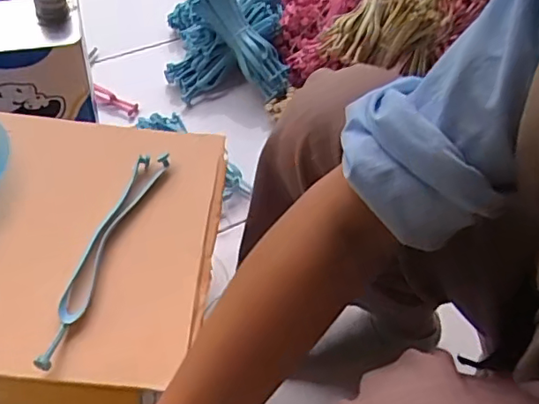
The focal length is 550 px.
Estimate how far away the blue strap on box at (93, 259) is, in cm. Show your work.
Endpoints: (161, 155), (38, 369)
Real size ≈ 19.8 cm
Size in the image = √((161 - 38)² + (369 - 155)²) = 247 px
Depth = focal length · real size / size in the image = 550 · 19.8 / 247 = 44.1 cm
